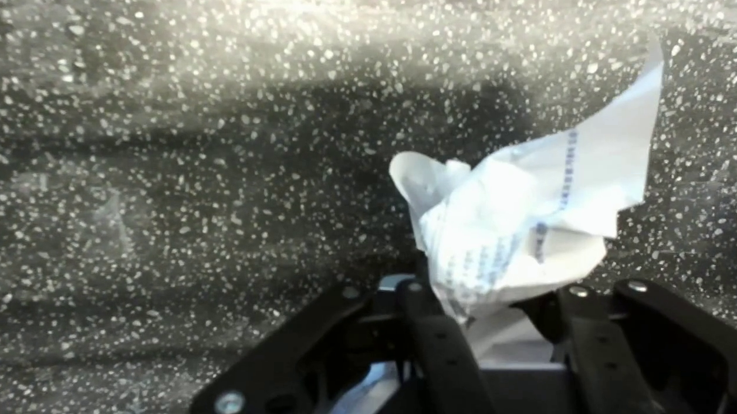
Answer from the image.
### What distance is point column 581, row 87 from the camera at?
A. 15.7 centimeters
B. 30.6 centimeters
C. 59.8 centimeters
A

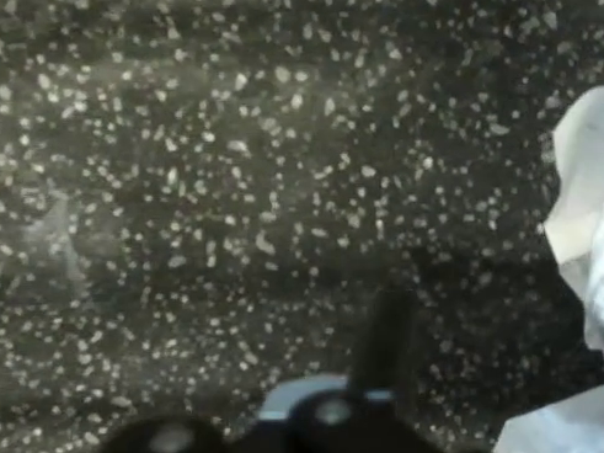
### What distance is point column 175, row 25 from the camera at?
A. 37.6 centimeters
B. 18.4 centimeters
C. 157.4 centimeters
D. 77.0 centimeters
B

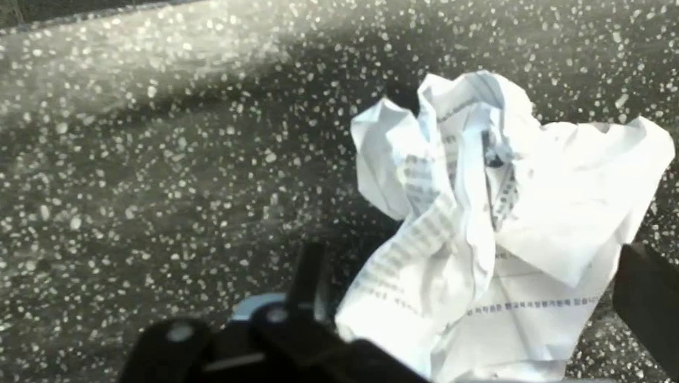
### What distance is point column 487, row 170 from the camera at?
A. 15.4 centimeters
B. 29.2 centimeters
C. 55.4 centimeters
A

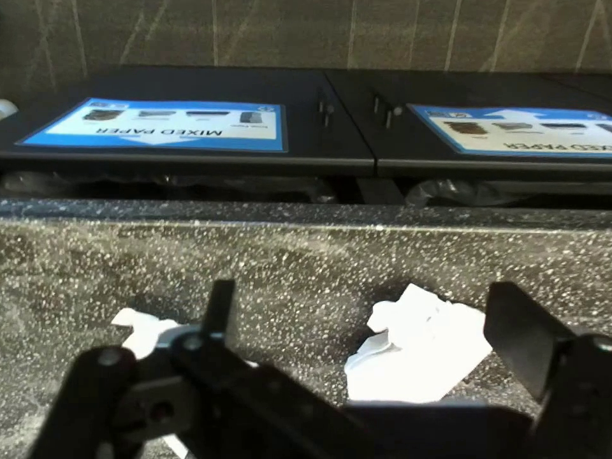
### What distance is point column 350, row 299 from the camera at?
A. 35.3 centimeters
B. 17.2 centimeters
A

